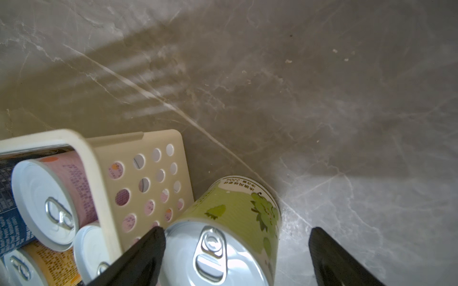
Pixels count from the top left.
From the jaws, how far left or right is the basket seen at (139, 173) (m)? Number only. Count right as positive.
-0.056

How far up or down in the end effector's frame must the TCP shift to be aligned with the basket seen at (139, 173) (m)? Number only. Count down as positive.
-0.032

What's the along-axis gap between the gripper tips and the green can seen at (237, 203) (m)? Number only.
0.015

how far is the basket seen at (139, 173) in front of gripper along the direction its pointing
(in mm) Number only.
14

